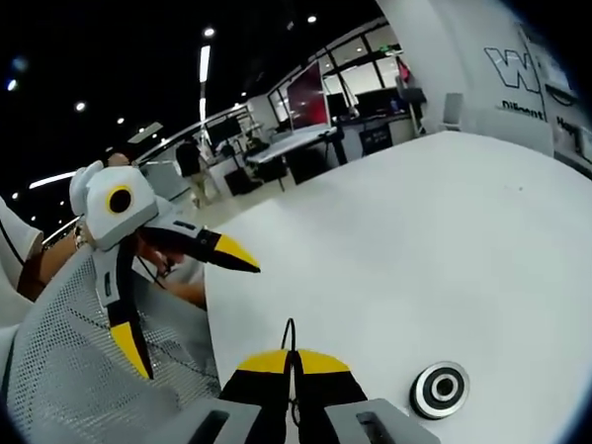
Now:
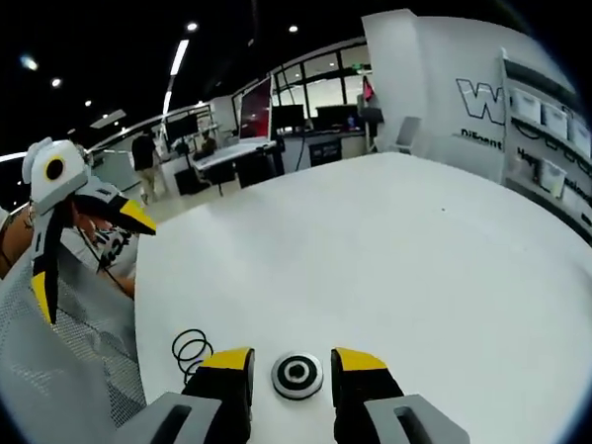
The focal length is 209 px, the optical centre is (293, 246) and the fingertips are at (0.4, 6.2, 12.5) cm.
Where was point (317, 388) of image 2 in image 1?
[460, 406]
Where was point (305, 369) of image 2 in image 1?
[454, 384]
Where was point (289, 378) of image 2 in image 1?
[435, 394]
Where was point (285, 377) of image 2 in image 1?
[431, 393]
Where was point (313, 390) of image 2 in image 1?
[455, 409]
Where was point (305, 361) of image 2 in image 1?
[455, 374]
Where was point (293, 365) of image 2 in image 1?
[441, 379]
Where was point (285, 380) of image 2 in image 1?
[430, 396]
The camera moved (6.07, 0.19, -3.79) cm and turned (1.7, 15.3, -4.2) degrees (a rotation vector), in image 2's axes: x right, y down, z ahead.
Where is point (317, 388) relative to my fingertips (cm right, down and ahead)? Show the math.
Match in image 1: (460, 406)
Lens distortion: too large to triangulate
Estimated depth ~ 13.5 cm
Right of the camera ~ 1.9 cm
Down from the camera ~ 11.0 cm
Offset = (right, down, depth) - fingertips = (1.9, 11.0, 13.5) - (0.4, 6.2, 12.5) = (1.5, 4.8, 1.0) cm
Between the fingers? no
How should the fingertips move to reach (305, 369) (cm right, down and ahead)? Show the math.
Match in image 1: (454, 384)
Lens distortion: too large to triangulate
Estimated depth ~ 14.3 cm
Right of the camera ~ 1.0 cm
Down from the camera ~ 9.6 cm
Offset = (right, down, depth) - fingertips = (1.0, 9.6, 14.3) - (0.4, 6.2, 12.5) = (0.6, 3.4, 1.8) cm
Between the fingers? no
